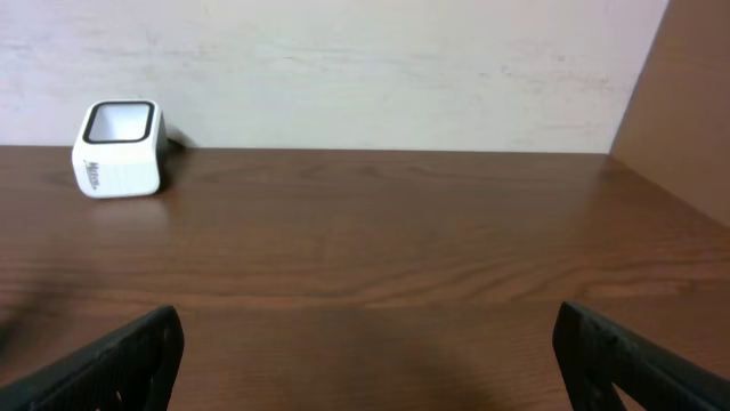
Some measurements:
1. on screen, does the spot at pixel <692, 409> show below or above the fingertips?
below
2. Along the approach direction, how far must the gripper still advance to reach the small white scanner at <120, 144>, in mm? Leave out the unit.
342
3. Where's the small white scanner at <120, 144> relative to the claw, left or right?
left
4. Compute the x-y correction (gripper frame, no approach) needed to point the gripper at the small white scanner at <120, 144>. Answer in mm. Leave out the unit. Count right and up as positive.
[-282, -43]
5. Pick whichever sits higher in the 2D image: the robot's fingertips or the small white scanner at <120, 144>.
the small white scanner at <120, 144>
